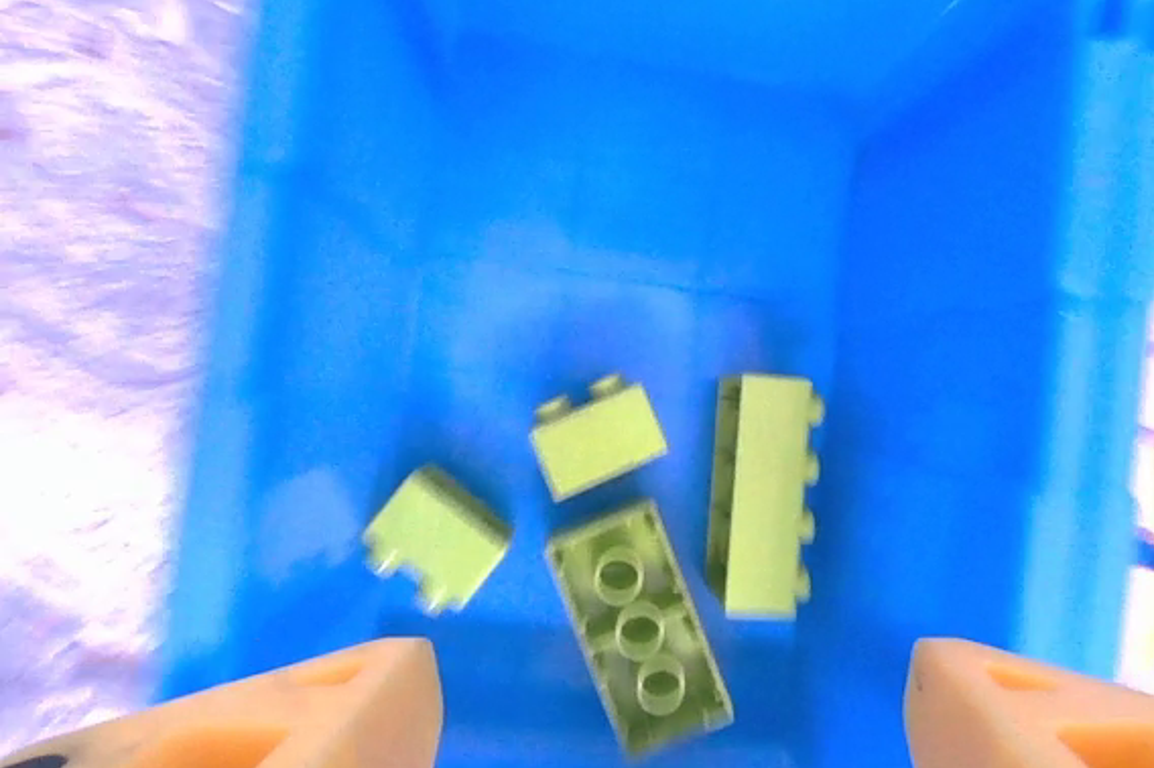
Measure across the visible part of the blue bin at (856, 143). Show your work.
Physical size ≈ 15.2 cm
Edge pixels: (221, 283), (1133, 422)
Apparent size = √((1133 - 221)² + (422 - 283)²) = 923 px
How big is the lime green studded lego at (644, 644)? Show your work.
Physical size ≈ 6.3 cm
Edge pixels: (597, 520), (680, 737)
Apparent size = √((680 - 597)² + (737 - 520)²) = 232 px
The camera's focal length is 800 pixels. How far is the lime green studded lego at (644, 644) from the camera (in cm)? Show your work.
Distance = focal length · physical size / apparent size = 800 · 6.3 / 232 = 21.7 cm
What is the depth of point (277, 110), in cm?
12.2
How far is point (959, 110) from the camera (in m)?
0.184
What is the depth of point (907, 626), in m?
0.176
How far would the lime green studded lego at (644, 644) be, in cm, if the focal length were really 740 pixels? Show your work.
Distance = focal length · physical size / apparent size = 740 · 6.3 / 232 = 20.1 cm
